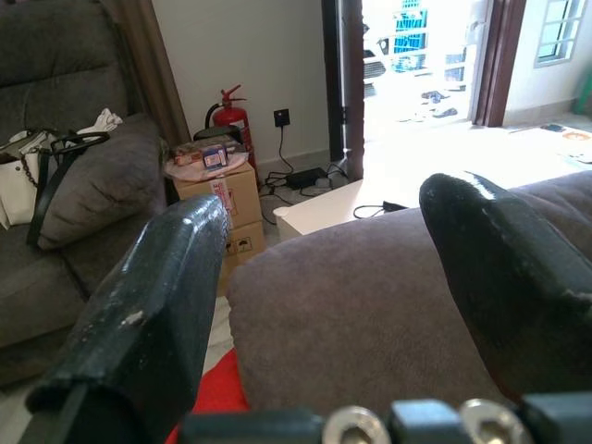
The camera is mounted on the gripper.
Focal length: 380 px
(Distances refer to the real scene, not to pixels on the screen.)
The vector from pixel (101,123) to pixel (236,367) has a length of 0.948 metres.
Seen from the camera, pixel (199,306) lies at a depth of 0.072 metres.
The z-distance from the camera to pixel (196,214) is 0.079 metres.
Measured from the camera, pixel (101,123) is 1.103 metres away.
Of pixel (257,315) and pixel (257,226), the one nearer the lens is pixel (257,315).
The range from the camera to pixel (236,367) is 0.471 metres.
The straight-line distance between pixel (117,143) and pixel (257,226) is 0.456 metres.
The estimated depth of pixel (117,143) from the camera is 0.927 metres.
